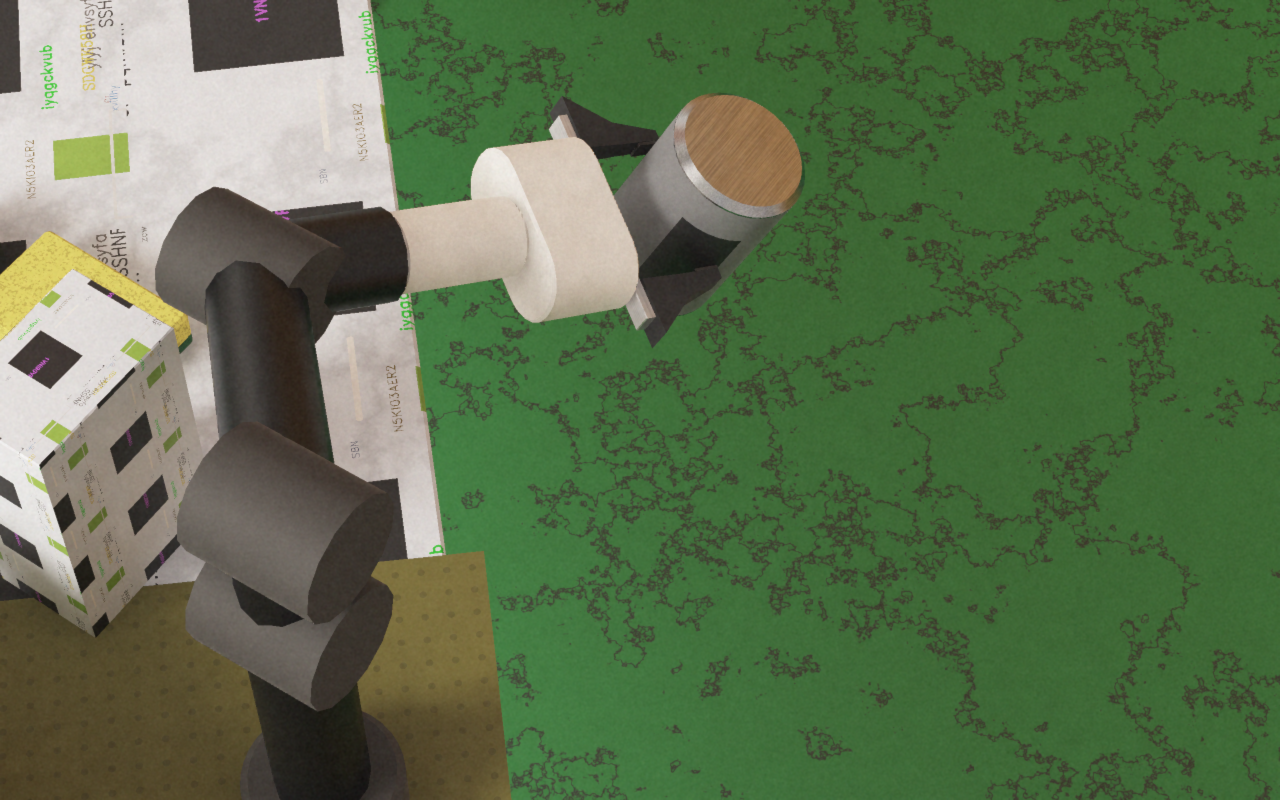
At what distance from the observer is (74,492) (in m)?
1.226

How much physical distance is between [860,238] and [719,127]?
1121mm

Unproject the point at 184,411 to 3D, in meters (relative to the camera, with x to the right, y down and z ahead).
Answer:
(-0.227, 0.006, 1.283)

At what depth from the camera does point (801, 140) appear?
2.468 meters

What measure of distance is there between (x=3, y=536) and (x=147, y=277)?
8.54 inches

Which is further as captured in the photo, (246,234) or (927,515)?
(927,515)

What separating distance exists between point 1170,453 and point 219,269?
1287mm

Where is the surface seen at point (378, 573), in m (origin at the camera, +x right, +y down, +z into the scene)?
(-0.137, 0.091, 1.344)

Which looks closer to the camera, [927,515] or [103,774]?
[103,774]

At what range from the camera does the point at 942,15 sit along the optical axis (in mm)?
2562

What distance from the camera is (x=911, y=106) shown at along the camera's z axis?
2494 millimetres

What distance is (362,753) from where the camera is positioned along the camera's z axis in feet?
3.960

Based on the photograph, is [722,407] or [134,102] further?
[722,407]

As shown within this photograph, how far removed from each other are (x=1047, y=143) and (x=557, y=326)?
51.6cm

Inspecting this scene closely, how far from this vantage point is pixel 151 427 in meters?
1.261

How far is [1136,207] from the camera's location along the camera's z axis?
7.962ft

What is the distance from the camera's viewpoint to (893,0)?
2572mm
